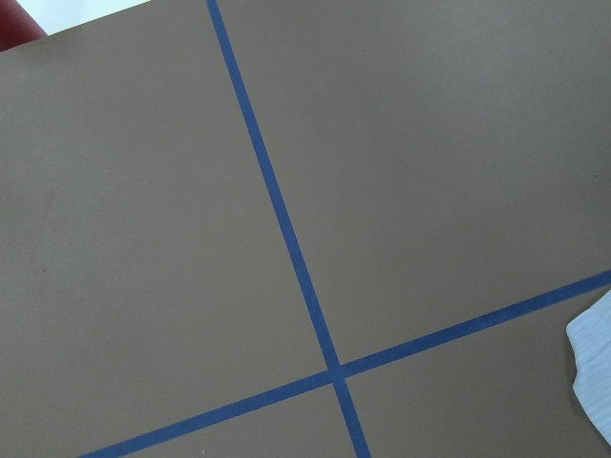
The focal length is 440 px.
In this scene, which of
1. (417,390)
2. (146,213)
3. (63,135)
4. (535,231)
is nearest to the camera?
(417,390)

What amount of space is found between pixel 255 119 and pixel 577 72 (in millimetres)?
289

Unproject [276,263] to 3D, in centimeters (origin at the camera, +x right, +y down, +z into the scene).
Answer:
(-2.4, 2.7, 36.6)

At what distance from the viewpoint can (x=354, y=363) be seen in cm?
34.2

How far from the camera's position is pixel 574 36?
0.402 m

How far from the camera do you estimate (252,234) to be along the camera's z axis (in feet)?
1.229

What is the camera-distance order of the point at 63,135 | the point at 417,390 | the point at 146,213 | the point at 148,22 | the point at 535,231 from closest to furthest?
the point at 417,390 → the point at 535,231 → the point at 146,213 → the point at 63,135 → the point at 148,22

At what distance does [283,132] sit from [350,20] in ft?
0.432

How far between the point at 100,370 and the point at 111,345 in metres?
0.020

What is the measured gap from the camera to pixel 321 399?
1.105ft

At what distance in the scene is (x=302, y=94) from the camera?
1.333 ft

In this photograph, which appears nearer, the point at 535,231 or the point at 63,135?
the point at 535,231

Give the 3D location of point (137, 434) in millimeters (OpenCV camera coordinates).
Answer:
(-129, 156, 340)

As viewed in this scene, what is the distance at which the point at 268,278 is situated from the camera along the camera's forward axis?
36.4cm

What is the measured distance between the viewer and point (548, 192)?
0.366m

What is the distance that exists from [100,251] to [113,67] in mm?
183

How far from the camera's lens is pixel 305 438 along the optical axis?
0.330 meters

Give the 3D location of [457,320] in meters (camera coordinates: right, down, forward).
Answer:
(0.118, 0.069, 0.344)

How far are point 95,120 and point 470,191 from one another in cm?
34.4

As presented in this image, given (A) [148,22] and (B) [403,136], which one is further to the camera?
(A) [148,22]

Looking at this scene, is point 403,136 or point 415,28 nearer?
point 403,136

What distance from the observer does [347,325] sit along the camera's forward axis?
0.349m

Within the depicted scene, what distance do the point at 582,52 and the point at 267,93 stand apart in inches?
11.29
